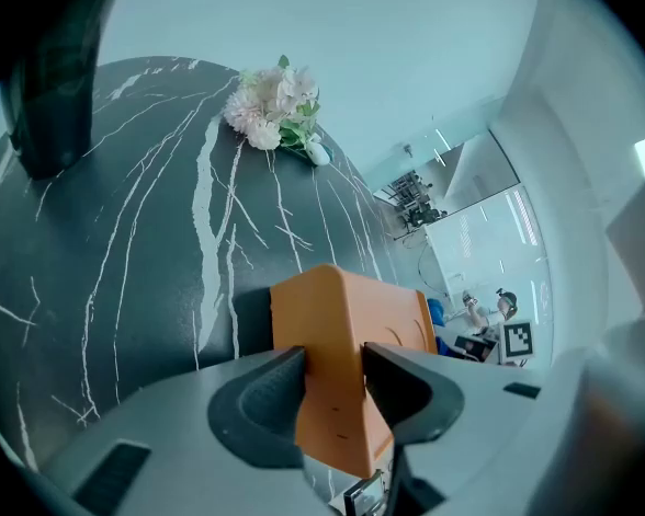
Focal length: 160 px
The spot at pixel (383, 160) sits 172.4 cm from the camera.
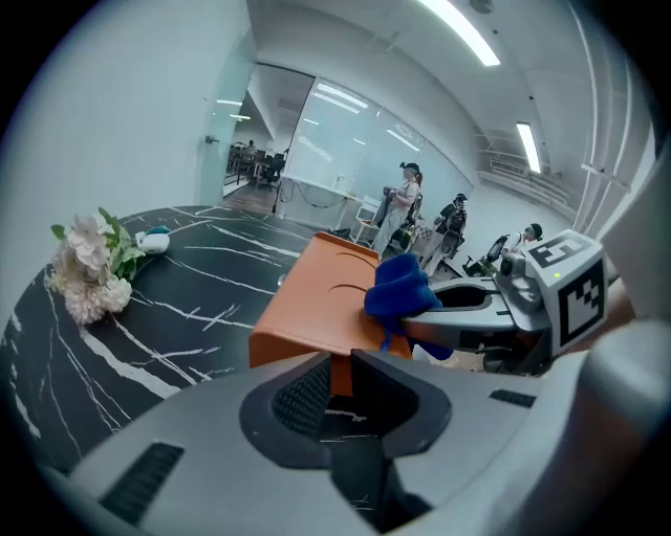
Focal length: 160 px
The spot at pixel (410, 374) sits 6.6 cm from the camera.
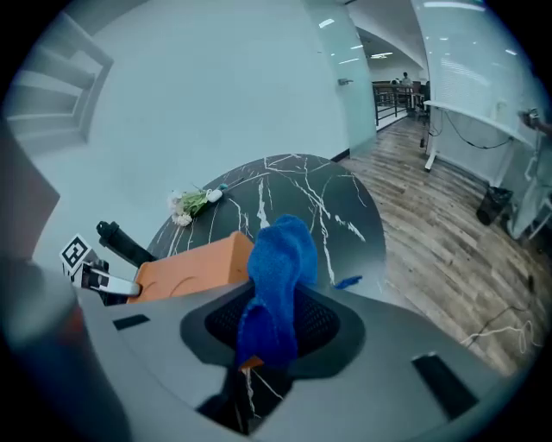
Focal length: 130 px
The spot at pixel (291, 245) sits 10.0 cm from the camera.
